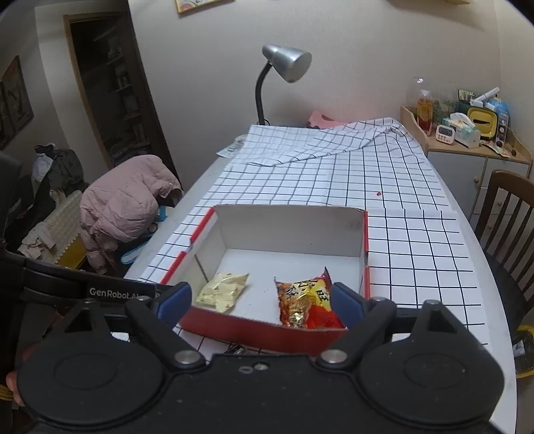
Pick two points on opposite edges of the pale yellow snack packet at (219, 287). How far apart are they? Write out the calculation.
Physical size ~ 5.5 cm
Edges: (209, 281), (237, 298)
Size in the image = sqrt((237 - 209)**2 + (298 - 281)**2) = 33 px
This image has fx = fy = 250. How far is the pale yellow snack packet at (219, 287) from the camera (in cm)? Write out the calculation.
Distance = focal length * physical size / size in the image = 250 * 5.5 / 33 = 41.7 cm
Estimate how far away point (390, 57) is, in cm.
78.0
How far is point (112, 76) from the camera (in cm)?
248.6
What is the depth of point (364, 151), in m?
0.78
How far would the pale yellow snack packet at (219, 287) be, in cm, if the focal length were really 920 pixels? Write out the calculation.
Distance = focal length * physical size / size in the image = 920 * 5.5 / 33 = 153.3 cm
